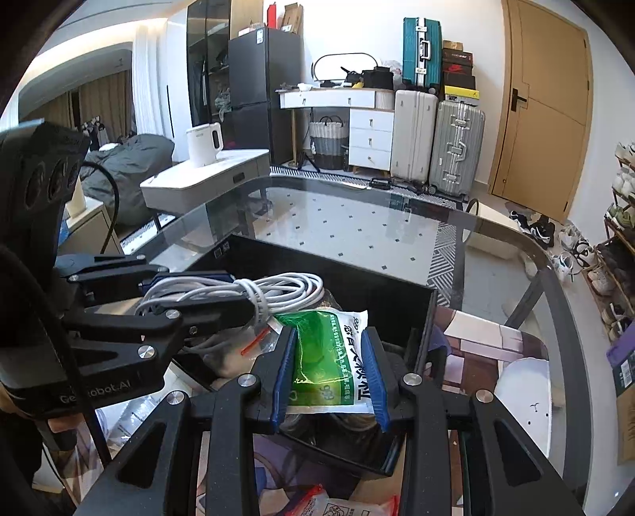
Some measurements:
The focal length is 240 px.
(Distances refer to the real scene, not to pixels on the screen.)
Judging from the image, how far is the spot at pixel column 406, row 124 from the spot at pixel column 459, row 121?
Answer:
Approximately 38.8 cm.
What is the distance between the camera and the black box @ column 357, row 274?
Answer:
Somewhere near 16.7 cm.
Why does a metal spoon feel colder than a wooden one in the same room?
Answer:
Metal conducts heat away from your hand faster than wood does.
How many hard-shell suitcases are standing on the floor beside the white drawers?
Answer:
Two
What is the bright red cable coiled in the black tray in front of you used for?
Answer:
The coiled cable in the tray is white, not red, and its use isn't clear from the photo.
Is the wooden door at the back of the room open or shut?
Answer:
Shut
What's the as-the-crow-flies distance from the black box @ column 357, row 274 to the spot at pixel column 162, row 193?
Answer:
Close to 117.8 cm.
